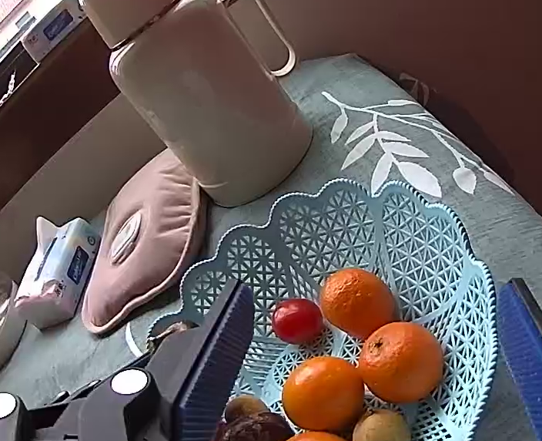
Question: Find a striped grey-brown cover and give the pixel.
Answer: I don't see any striped grey-brown cover in this image.

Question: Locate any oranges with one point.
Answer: (322, 391)

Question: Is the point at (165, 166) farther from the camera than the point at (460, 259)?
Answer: Yes

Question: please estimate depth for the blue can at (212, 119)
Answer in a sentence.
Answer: I can't find the blue can in this picture.

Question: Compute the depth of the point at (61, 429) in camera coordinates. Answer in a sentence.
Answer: From the lens, the point at (61, 429) is about 0.080 meters away.

